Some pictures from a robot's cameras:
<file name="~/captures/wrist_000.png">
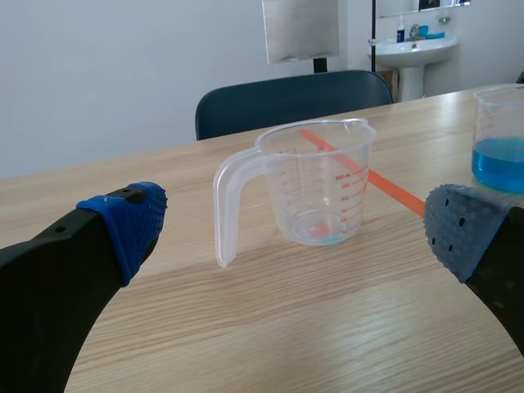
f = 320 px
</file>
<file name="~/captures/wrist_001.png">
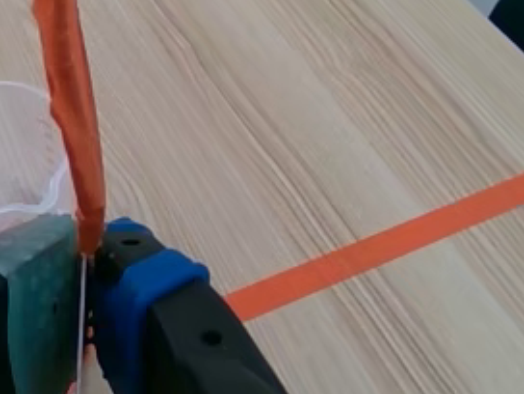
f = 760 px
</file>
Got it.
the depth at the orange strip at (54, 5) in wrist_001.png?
I'd estimate 9.5 cm.
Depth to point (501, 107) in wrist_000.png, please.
Roughly 27.0 cm from the viewpoint.
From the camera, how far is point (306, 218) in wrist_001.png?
Roughly 47.8 cm from the viewpoint.
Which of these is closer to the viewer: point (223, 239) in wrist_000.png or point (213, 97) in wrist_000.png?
The nearer one is point (223, 239) in wrist_000.png.
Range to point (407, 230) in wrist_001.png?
Somewhere near 47.8 cm.
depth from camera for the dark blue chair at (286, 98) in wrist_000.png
About 72.2 cm.
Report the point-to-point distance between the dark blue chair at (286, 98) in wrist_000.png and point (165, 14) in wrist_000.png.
The distance is about 100.2 cm.
